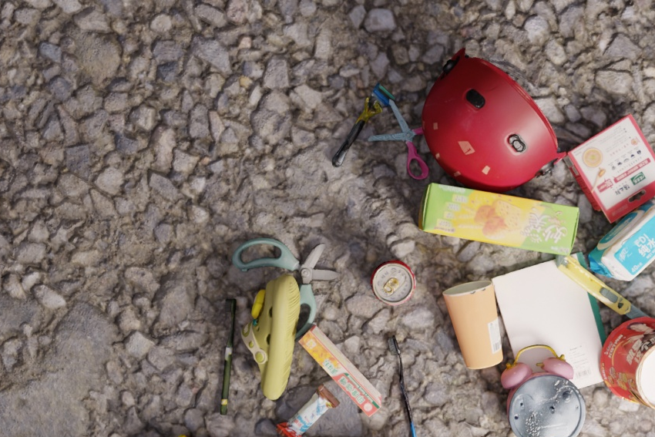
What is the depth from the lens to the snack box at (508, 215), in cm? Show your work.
Edges: (421, 205), (576, 232)
Physical size parallel to the image plane ≈ 22.9 cm
Apparent size = √((576 - 421)² + (232 - 205)²) = 157 px
Focal length ≈ 710 px
Distance = focal length × physical size / apparent size = 710 × 22.9 / 157 = 103.6 cm
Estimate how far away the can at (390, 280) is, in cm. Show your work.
Edges: (393, 259), (393, 305)
Physical size parallel to the image plane ≈ 7.0 cm
Apparent size = 305 - 259 = 46 px
Distance = focal length × physical size / apparent size = 710 × 7.0 / 46 = 108.0 cm
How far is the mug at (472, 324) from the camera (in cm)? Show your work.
Edges: (465, 283), (487, 368)
Physical size parallel to the image plane ≈ 13.5 cm
Apparent size = √((487 - 465)² + (368 - 283)²) = 88 px
Distance = focal length × physical size / apparent size = 710 × 13.5 / 88 = 108.9 cm
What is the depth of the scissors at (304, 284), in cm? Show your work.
Edges: (240, 244), (310, 328)
Physical size parallel to the image plane ≈ 17.0 cm
Apparent size = √((310 - 240)² + (328 - 244)²) = 109 px
Distance = focal length × physical size / apparent size = 710 × 17.0 / 109 = 110.7 cm
